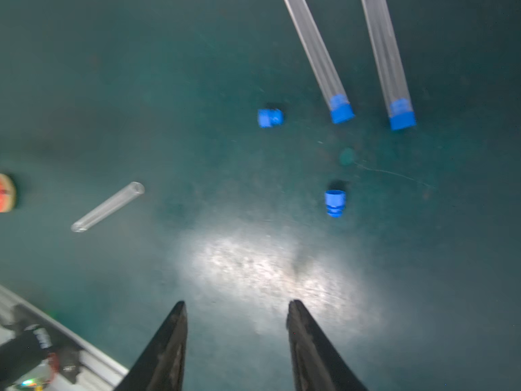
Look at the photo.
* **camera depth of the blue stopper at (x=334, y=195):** 0.20 meters
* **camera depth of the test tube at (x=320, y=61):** 0.20 meters
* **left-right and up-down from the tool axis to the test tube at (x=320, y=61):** Right 0.07 meters, then up 0.09 meters
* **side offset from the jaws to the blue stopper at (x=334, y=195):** Right 0.08 meters
